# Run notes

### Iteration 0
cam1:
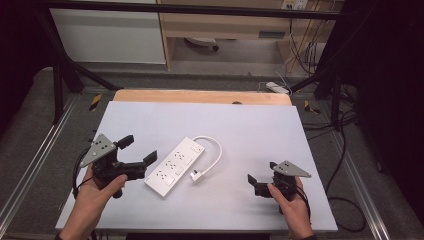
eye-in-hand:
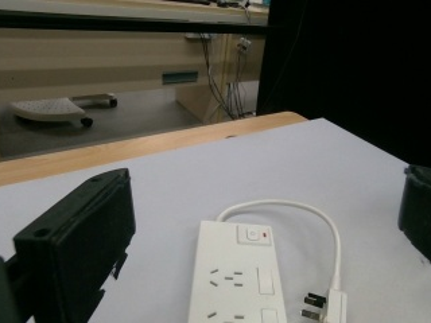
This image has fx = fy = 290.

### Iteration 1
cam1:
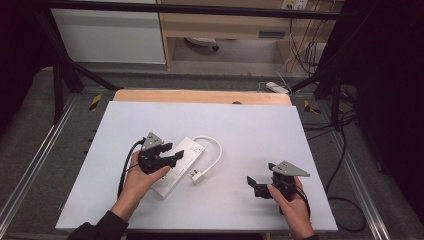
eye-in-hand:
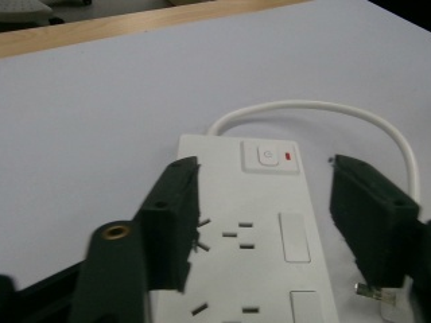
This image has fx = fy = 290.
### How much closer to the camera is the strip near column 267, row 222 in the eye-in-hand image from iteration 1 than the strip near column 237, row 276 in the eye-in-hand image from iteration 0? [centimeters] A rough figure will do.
12 cm

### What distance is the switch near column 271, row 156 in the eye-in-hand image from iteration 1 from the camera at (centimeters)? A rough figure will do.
19 cm

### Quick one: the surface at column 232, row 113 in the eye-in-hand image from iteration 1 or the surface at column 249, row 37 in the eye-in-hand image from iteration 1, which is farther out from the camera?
the surface at column 249, row 37 in the eye-in-hand image from iteration 1

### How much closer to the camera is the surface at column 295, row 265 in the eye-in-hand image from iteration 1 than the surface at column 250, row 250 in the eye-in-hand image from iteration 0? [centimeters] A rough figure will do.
16 cm

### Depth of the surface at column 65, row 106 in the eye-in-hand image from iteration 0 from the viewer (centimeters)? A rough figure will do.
169 cm

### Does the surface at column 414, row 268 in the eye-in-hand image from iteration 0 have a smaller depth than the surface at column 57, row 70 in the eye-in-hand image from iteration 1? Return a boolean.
false

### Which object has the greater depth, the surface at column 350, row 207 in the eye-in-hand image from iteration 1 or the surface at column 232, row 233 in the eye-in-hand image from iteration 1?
the surface at column 232, row 233 in the eye-in-hand image from iteration 1

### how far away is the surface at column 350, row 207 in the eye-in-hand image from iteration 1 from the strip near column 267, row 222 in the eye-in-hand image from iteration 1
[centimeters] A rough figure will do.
8 cm

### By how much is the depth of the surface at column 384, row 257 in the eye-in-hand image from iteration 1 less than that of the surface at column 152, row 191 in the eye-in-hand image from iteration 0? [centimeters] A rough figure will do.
34 cm

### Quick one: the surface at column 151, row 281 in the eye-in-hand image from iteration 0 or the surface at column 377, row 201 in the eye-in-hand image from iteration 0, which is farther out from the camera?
the surface at column 377, row 201 in the eye-in-hand image from iteration 0

